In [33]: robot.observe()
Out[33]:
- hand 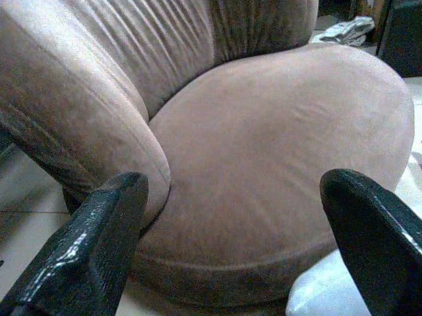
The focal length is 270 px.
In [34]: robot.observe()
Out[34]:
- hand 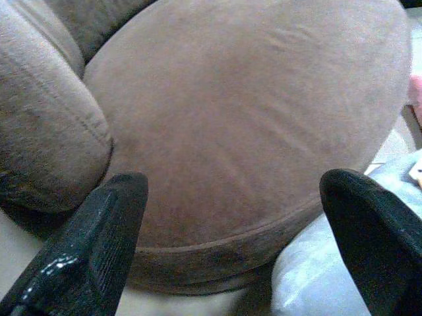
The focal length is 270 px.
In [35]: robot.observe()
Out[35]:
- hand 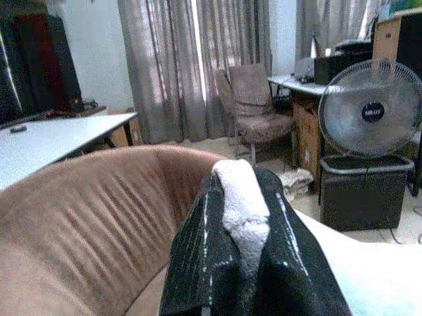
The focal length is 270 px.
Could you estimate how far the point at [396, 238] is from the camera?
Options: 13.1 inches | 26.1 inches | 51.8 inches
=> 51.8 inches
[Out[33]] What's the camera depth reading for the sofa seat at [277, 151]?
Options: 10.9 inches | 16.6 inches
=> 16.6 inches
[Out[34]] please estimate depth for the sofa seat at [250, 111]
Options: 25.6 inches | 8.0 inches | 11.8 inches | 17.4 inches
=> 11.8 inches
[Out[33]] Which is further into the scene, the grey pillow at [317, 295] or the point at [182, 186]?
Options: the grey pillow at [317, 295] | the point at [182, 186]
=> the point at [182, 186]
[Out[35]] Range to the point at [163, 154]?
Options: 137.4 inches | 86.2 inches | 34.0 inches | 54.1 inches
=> 34.0 inches
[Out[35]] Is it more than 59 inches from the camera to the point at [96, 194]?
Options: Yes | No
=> No
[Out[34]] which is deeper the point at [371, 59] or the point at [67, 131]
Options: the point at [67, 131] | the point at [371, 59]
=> the point at [371, 59]
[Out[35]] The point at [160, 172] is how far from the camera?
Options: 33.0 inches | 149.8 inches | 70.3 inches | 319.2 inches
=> 33.0 inches
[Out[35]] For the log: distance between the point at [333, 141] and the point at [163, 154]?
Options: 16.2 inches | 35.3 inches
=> 35.3 inches
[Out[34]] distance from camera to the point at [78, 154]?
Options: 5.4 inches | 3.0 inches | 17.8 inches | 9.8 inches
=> 9.8 inches
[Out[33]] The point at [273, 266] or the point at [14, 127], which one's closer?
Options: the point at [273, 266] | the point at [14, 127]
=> the point at [14, 127]
